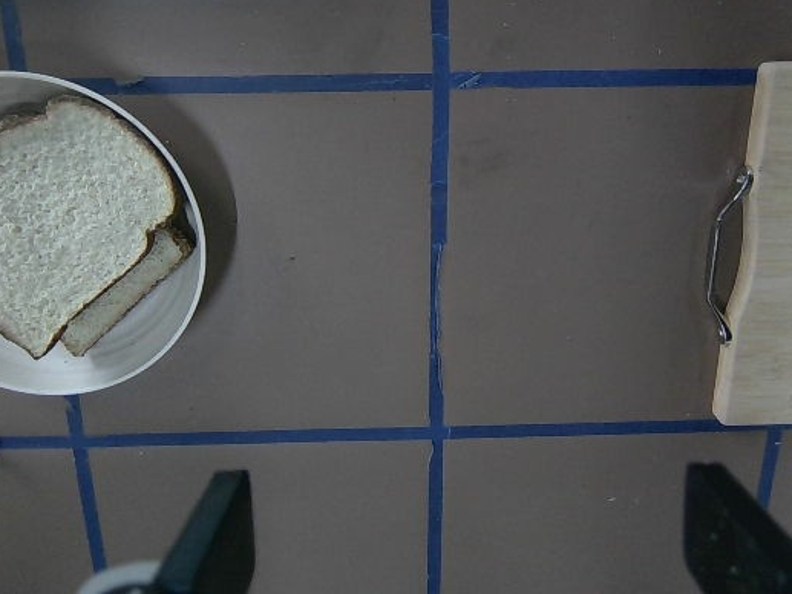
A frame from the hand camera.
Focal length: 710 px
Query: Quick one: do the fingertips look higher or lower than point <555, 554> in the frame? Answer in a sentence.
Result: In the frame, the fingertips appear higher than point <555, 554>.
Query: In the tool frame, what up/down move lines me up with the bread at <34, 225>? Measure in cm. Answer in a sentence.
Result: The up/down move of the end effector in its own frame that lines it up with the bread at <34, 225> is 3.7 centimetres up.
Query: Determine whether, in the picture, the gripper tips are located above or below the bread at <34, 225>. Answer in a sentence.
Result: The gripper tips appear below the bread at <34, 225> in the picture.
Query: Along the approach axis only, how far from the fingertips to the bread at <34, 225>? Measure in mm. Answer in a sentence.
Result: For the fingertips to be even with the bread at <34, 225>, the arm must advance 245 millimetres.
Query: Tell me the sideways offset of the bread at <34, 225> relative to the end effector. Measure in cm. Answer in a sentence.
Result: Measured left/right from the fingertips, the bread at <34, 225> sits 22.6 centimetres to the left.
